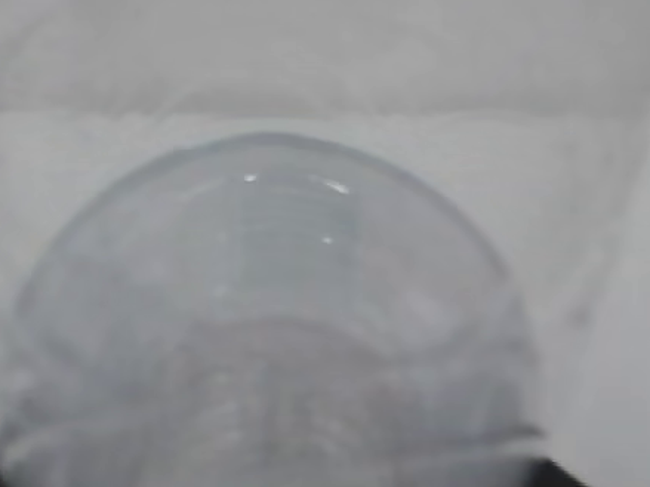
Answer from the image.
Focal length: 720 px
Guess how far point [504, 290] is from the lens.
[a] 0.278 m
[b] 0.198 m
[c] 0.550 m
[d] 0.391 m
a
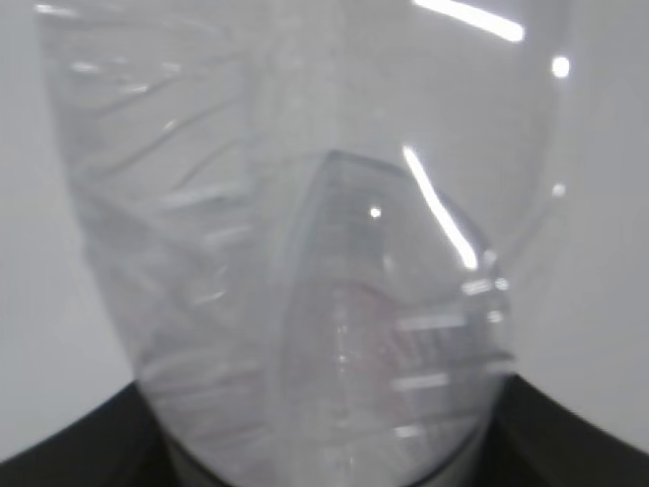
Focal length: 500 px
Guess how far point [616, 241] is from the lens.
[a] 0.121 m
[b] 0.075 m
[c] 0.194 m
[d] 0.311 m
d
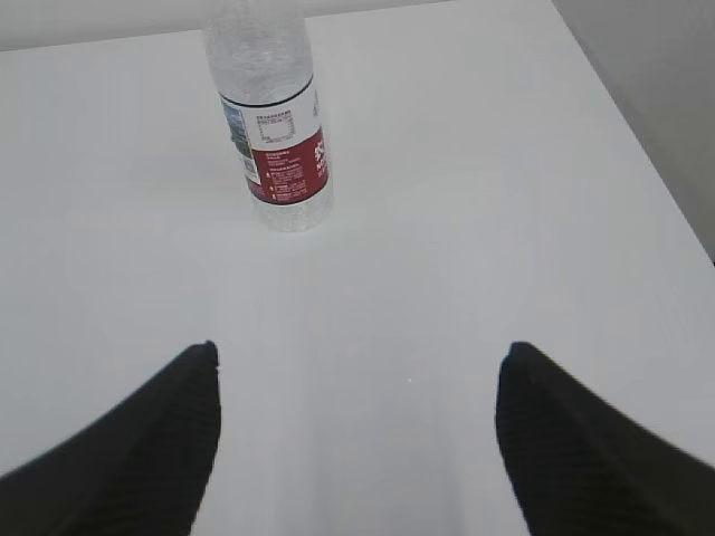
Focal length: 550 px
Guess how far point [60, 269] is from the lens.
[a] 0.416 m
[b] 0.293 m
a
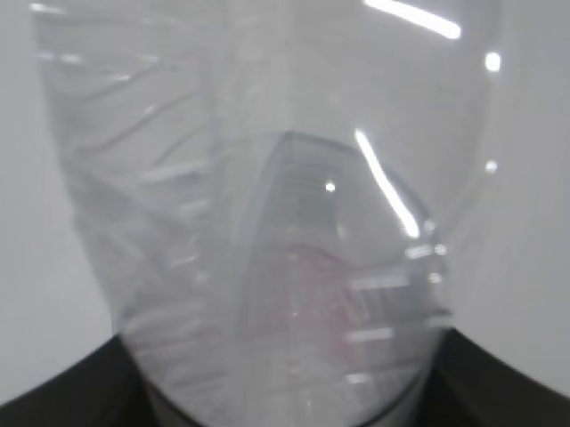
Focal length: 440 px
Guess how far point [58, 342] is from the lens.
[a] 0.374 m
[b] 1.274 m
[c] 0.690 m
a
